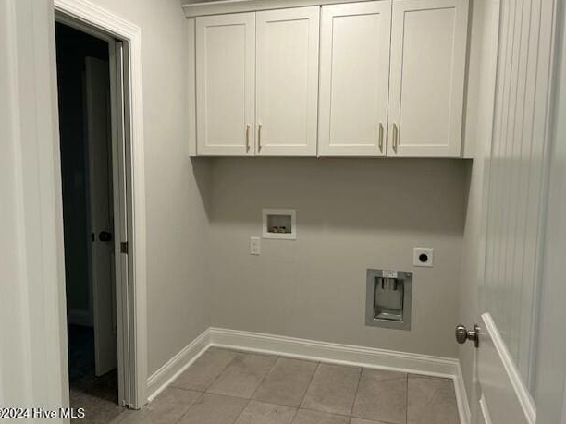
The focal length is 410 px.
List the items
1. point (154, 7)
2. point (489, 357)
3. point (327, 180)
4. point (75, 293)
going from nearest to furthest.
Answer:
point (489, 357)
point (154, 7)
point (327, 180)
point (75, 293)

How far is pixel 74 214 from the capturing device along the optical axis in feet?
12.0

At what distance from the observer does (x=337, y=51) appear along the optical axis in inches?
102

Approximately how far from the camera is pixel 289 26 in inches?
104

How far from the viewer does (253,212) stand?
10.4 feet

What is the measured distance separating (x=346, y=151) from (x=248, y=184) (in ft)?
2.87

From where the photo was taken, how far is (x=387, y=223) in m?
2.91

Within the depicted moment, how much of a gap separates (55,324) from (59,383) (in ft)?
0.37

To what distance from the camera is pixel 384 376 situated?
2.86m

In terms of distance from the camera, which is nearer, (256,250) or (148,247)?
(148,247)

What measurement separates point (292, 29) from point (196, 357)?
2427mm

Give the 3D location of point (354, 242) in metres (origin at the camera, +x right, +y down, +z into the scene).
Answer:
(0.52, 0.22, 2.99)

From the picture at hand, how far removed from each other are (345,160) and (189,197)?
115cm

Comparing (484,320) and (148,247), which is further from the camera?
(148,247)

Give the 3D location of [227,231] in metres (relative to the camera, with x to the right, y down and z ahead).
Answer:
(-0.44, 0.15, 3.24)

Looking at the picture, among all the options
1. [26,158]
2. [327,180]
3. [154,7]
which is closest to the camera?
[26,158]

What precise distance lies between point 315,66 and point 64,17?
4.66 ft

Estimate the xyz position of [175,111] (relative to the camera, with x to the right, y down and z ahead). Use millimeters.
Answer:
(-711, -666, 2717)

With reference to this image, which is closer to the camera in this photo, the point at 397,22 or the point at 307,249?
the point at 397,22

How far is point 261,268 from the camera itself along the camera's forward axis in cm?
319

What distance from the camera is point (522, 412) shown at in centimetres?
72

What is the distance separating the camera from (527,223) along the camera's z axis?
2.42 feet

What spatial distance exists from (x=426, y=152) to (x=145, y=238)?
1.77 m
